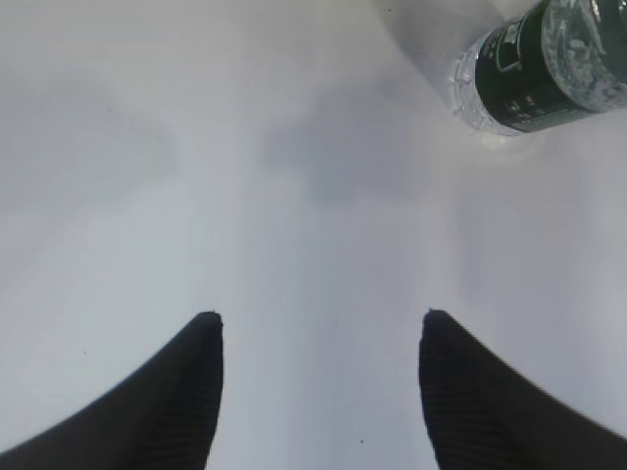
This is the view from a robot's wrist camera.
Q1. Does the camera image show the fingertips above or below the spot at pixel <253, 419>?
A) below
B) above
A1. B

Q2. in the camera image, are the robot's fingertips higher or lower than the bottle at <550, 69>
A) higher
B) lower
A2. B

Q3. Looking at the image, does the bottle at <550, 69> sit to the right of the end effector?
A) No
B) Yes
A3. B

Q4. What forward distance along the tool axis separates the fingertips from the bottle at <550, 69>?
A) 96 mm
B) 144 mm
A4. A

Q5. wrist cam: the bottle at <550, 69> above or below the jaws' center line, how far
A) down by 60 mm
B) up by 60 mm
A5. B

